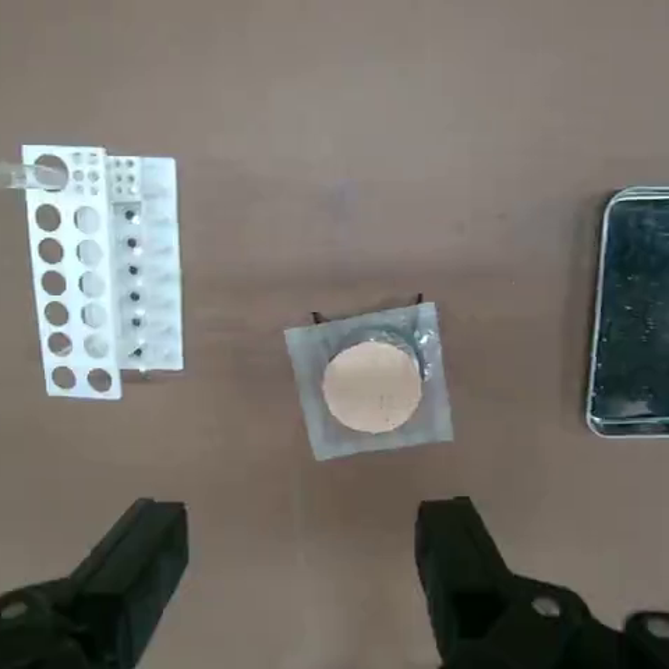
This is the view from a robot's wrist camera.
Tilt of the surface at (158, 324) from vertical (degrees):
86 deg
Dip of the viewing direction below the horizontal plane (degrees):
76 deg
